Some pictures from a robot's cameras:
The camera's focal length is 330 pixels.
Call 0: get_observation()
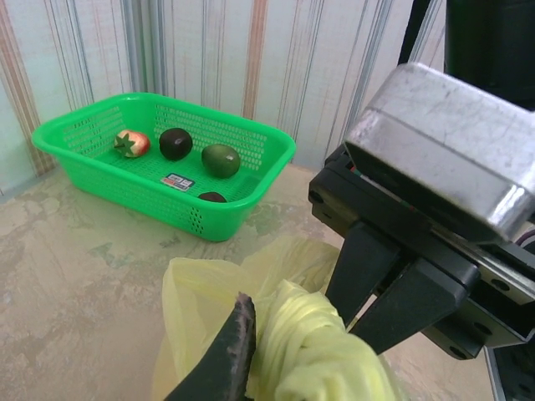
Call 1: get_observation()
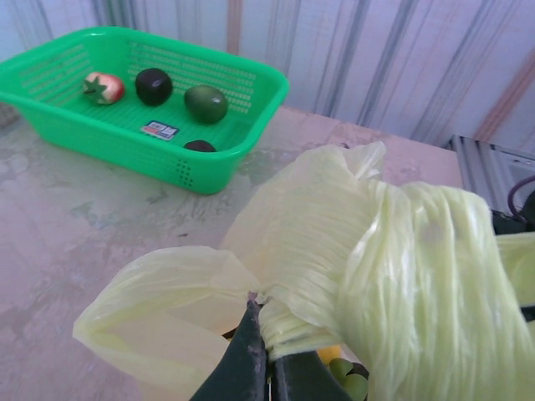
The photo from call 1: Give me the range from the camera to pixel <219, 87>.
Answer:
around 56.4 centimeters
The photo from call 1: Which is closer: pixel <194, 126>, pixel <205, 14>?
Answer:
pixel <194, 126>
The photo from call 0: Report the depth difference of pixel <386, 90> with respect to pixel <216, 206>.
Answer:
around -33.1 centimeters
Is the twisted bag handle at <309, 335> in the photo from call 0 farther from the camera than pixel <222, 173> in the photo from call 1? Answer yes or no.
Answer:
no
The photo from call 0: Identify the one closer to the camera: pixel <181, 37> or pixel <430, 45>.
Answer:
pixel <430, 45>
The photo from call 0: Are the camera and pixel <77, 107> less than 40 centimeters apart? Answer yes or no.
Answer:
no
